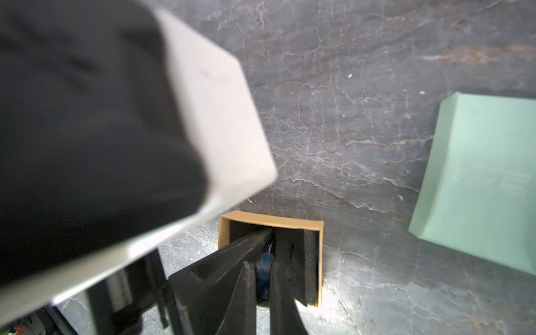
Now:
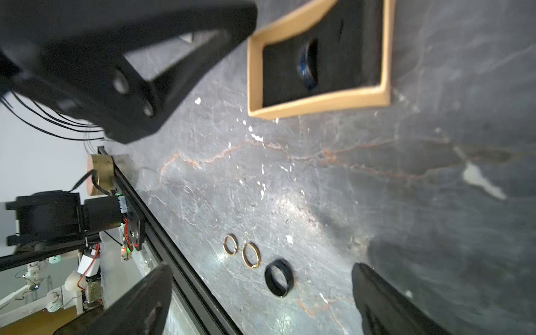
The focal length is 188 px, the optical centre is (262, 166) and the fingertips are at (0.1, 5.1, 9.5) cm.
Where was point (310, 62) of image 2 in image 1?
[269, 261]
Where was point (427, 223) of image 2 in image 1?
out of view
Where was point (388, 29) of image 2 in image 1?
[320, 269]
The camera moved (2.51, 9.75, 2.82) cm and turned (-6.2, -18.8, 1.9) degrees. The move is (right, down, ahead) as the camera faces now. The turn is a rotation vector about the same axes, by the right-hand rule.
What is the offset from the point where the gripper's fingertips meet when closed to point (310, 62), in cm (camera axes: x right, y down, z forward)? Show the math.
In image 1: (269, 261)
Lens distortion: small, but non-square pixels can throw off triangulation
Estimated depth ≈ 9.7 cm
Right of the camera ≈ 2.5 cm
Down from the camera ≈ -5.0 cm
From the fingertips = (right, down, depth) - fingertips = (2.5, -5.0, 9.7) - (0.1, 5.1, 9.5) = (2.4, -10.1, 0.2) cm
If I closed now, would that point be between the fingertips? no
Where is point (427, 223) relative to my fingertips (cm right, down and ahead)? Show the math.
In image 1: out of view, so can't triangulate
Estimated depth ≈ 8.8 cm
Right of the camera ≈ 7.8 cm
Down from the camera ≈ 2.5 cm
From the fingertips = (right, down, depth) - fingertips = (7.8, 2.5, 8.8) - (0.1, 5.1, 9.5) = (7.7, -2.6, -0.7) cm
If I closed now, would that point be between the fingertips? no
